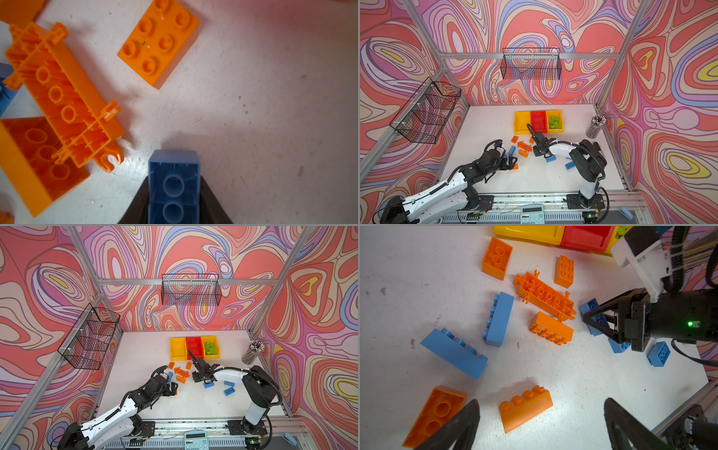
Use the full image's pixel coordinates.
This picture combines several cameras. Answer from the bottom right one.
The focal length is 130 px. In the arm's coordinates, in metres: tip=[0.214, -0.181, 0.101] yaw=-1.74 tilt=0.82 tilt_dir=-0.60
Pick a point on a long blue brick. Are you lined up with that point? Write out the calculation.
Long blue brick: at (454, 354)
Spot straight below the gripper: (511, 391)
Gap right in the image ≈ -0.069 m
Gap up in the image ≈ 0.042 m
Image right, in the arm's axes = (cos(yaw), sin(yaw)) = (cos(-1.74), sin(-1.74)) = (-0.168, -0.986)
Image up, in the arm's axes = (-sin(yaw), cos(yaw)) = (0.986, -0.168)
Move = gap right · image right + gap up · image up = -0.069 · (-0.168, -0.986) + 0.042 · (0.986, -0.168) = (0.053, 0.061) m
Target = tip + move = (0.214, -0.181) + (0.053, 0.061) = (0.267, -0.120) m
Length of the move = √(0.053² + 0.061²) = 0.081 m
Lined up (within 0.02 m)? 0.081 ≥ 0.02, so no
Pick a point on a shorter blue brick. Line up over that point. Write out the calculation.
Shorter blue brick: at (498, 318)
Spot straight below the gripper: (511, 391)
Gap right in the image ≈ -0.028 m
Gap up in the image ≈ 0.086 m
Image right, in the arm's axes = (cos(yaw), sin(yaw)) = (cos(-1.74), sin(-1.74)) = (-0.168, -0.986)
Image up, in the arm's axes = (-sin(yaw), cos(yaw)) = (0.986, -0.168)
Move = gap right · image right + gap up · image up = -0.028 · (-0.168, -0.986) + 0.086 · (0.986, -0.168) = (0.089, 0.013) m
Target = tip + move = (0.214, -0.181) + (0.089, 0.013) = (0.303, -0.168) m
Length of the move = √(0.089² + 0.013²) = 0.090 m
Lined up before moving (within 0.02 m)? 0.090 ≥ 0.02, so no
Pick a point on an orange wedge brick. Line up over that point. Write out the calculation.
Orange wedge brick: at (435, 412)
Spot straight below the gripper: (511, 391)
Gap right in the image ≈ -0.078 m
Gap up in the image ≈ -0.010 m
Image right, in the arm's axes = (cos(yaw), sin(yaw)) = (cos(-1.74), sin(-1.74)) = (-0.168, -0.986)
Image up, in the arm's axes = (-sin(yaw), cos(yaw)) = (0.986, -0.168)
Move = gap right · image right + gap up · image up = -0.078 · (-0.168, -0.986) + (-0.010) · (0.986, -0.168) = (0.003, 0.079) m
Target = tip + move = (0.214, -0.181) + (0.003, 0.079) = (0.217, -0.102) m
Length of the move = √(0.003² + 0.079²) = 0.079 m
Lined up before moving (within 0.02 m)? 0.079 ≥ 0.02, so no
